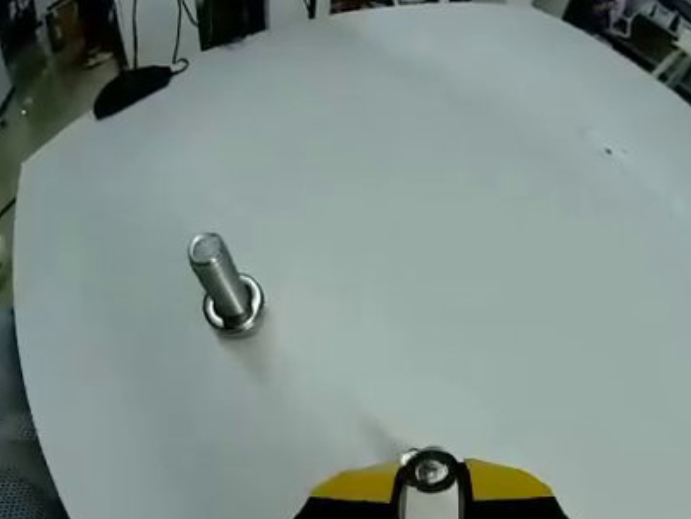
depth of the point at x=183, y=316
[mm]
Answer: Its depth is about 213 mm.
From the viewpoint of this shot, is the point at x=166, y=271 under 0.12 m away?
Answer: No.
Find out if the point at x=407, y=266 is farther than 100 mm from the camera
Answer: Yes.
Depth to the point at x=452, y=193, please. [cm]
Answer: The camera is 27.4 cm from the point at x=452, y=193.
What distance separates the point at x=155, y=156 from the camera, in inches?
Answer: I'd estimate 12.2 in.
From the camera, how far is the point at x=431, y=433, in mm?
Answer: 172 mm from the camera.
